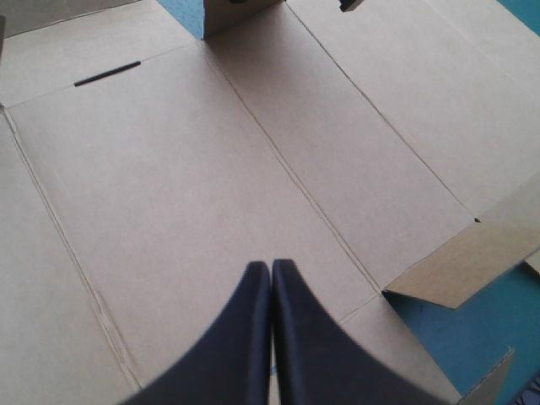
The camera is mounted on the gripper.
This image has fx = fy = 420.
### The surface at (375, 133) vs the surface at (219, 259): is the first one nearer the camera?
No.

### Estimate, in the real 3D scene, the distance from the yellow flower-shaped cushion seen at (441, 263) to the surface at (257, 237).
I can't see the yellow flower-shaped cushion here.

